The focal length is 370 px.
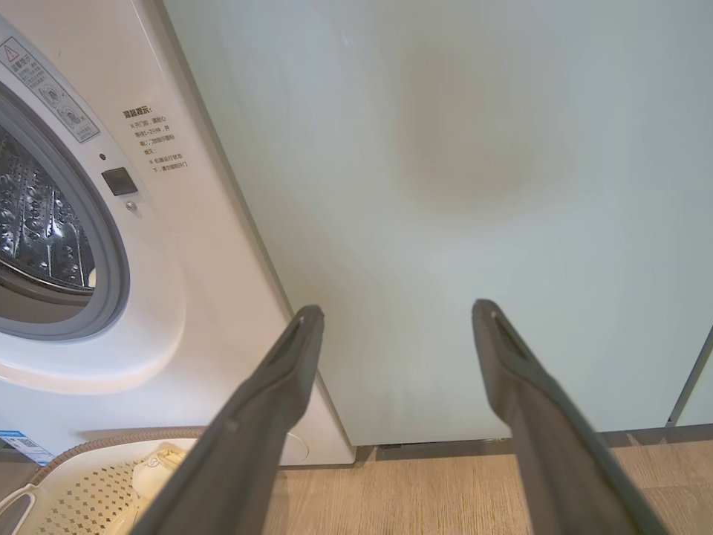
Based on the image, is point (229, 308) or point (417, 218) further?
point (229, 308)

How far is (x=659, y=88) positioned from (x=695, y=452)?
53.7 cm

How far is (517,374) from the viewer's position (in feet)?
0.24

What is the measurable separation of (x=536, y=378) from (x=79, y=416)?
65.8 centimetres

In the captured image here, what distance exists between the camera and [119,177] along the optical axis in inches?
12.61

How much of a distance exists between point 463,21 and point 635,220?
7.98 inches

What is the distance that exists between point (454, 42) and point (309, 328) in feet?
0.69

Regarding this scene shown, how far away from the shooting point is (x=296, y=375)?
82 millimetres

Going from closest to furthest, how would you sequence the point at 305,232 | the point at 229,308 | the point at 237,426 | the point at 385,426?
the point at 237,426 < the point at 305,232 < the point at 229,308 < the point at 385,426

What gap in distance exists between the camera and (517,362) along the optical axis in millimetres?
77

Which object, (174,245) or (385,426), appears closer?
(174,245)

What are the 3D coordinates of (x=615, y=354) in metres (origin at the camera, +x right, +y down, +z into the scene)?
(0.275, 0.094, 0.356)

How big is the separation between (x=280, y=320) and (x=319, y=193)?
14.7 cm

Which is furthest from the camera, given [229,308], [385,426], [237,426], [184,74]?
[385,426]

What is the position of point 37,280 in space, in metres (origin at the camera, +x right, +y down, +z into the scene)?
(-0.418, 0.017, 0.510)

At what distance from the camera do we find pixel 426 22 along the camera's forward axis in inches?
8.36

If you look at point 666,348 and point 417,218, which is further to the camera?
point 666,348

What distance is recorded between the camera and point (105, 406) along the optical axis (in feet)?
1.68

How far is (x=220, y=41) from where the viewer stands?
9.20 inches

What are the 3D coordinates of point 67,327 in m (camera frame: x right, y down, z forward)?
(-0.337, 0.070, 0.454)

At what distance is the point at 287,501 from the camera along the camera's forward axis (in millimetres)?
547

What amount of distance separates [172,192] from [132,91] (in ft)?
0.24

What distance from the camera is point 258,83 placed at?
24.6 cm
